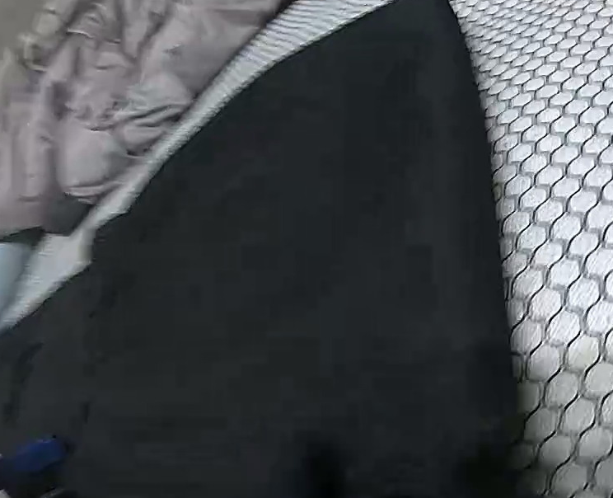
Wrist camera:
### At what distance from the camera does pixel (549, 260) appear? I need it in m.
about 0.127m

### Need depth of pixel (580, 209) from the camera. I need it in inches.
about 5.1in

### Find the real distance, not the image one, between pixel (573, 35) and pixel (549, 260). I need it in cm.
about 11.4cm

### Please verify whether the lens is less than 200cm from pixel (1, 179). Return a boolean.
true

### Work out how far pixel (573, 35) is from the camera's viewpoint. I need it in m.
about 0.177m

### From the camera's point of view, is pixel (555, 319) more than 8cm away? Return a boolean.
true

